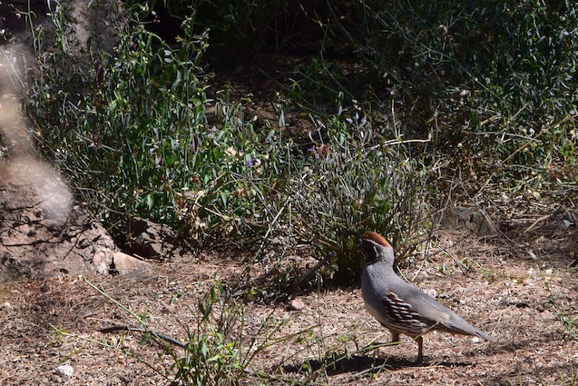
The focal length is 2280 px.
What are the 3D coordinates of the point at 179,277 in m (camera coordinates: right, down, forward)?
(-0.56, 0.43, 11.68)

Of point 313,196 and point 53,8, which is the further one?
point 53,8

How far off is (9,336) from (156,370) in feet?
5.98

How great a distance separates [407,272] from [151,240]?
1.75 m

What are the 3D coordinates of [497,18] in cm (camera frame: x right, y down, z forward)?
(130, -109, 1426)

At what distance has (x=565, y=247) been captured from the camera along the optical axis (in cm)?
1210

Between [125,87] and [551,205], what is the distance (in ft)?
8.26

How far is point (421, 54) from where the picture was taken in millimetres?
13990

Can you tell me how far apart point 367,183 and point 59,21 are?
262cm

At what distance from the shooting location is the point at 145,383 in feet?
30.1

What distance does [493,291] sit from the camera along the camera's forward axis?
10969mm

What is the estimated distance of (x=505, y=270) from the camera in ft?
38.0

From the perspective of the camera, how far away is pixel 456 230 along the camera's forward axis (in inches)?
495

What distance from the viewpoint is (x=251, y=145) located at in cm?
1280

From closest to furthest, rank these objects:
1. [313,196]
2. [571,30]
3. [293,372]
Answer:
[293,372] < [313,196] < [571,30]

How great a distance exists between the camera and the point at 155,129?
12.6 m

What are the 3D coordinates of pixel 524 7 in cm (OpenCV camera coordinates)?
(147, -115, 1424)

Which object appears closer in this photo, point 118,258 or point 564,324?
point 564,324

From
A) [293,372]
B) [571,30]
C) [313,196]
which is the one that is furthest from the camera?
[571,30]

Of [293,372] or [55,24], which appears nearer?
[293,372]

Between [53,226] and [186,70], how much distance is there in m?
2.09

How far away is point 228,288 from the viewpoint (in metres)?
11.3

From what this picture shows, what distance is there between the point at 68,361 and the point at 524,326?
2.01m
